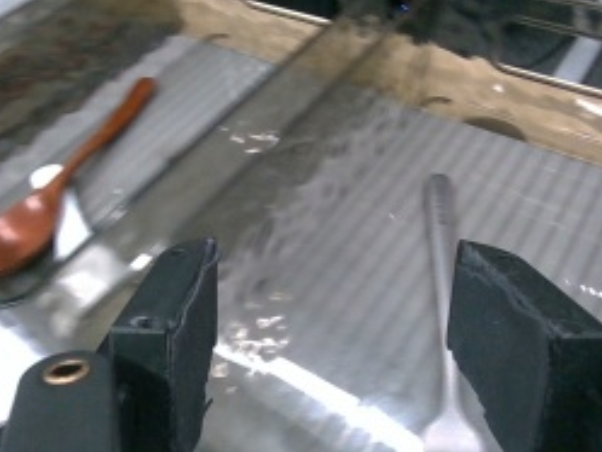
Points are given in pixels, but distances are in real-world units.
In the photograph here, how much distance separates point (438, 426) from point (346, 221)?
110 millimetres

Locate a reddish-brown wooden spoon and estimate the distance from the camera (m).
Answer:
[42, 196], 0.281 m

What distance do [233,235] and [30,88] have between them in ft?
0.65

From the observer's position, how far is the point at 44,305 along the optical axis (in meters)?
0.17

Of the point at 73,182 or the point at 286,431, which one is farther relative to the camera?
the point at 73,182

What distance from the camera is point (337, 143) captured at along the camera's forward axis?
0.25 meters

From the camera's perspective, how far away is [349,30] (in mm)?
277

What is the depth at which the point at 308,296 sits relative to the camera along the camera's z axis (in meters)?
0.24

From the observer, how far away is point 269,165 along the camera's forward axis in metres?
0.21

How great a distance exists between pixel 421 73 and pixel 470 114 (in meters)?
0.04

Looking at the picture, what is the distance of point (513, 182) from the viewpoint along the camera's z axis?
281mm

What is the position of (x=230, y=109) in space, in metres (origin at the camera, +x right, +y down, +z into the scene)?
(-0.030, -0.049, 0.223)

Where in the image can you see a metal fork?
(446,349)

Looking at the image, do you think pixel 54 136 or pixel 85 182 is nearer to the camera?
pixel 85 182

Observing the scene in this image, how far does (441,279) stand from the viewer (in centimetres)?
24.5

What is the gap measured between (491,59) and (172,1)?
0.770ft

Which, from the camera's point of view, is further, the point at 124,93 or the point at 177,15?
the point at 177,15

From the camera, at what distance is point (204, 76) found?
37.1cm

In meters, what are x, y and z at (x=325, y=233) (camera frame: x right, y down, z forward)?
(0.012, 0.004, 0.268)
